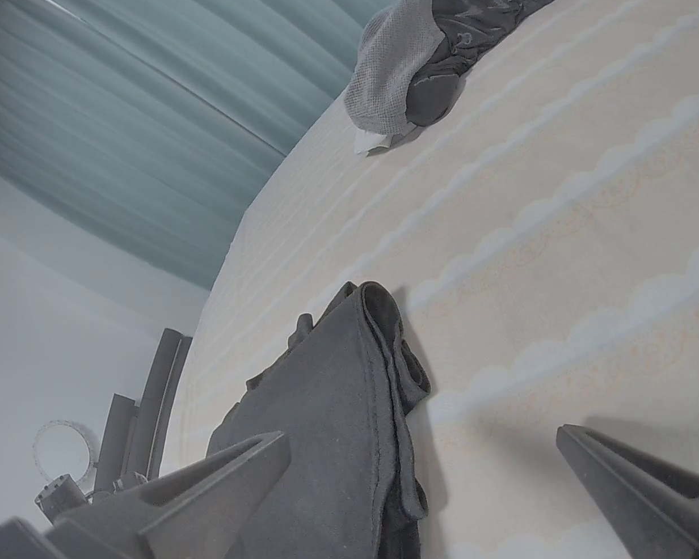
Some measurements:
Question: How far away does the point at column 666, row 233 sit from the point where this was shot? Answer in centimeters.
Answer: 7.5 centimeters

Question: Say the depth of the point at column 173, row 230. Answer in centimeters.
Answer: 212.4 centimeters

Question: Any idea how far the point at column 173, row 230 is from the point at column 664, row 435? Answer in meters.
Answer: 2.556 meters

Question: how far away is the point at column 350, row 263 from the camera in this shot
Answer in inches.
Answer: 11.3 inches

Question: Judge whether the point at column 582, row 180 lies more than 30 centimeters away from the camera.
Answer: No

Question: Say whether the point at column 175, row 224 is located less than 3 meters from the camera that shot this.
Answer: Yes

